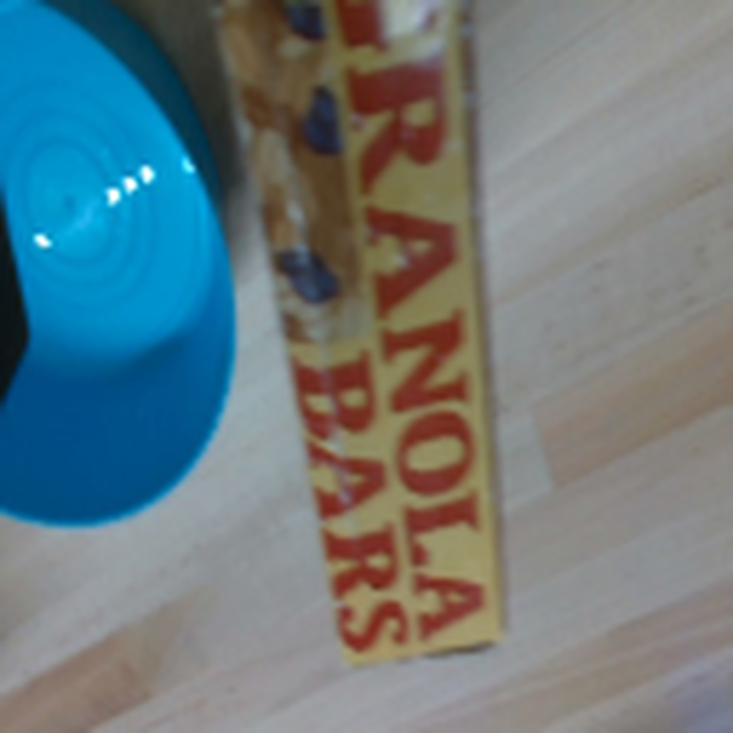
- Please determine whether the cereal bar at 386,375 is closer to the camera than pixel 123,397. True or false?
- True
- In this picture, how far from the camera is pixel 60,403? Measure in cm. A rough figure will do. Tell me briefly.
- The range from the camera to pixel 60,403 is 24 centimetres.
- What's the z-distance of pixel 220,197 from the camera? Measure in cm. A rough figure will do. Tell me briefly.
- The distance from the camera to pixel 220,197 is 21 centimetres.
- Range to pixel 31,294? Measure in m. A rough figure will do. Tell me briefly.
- In camera coordinates, pixel 31,294 has a depth of 0.24 metres.
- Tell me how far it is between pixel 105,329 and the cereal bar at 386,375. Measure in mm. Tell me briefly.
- From pixel 105,329 to the cereal bar at 386,375 it is 160 millimetres.
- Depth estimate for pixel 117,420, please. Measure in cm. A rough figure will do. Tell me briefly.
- Pixel 117,420 appears at a camera distance of 24 centimetres.
